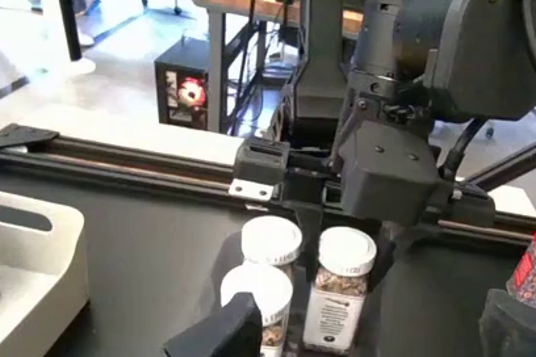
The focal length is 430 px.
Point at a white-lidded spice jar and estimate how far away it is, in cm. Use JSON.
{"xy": [346, 244], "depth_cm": 32.3}
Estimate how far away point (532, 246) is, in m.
0.445
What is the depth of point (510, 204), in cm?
63.0
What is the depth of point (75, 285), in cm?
34.3
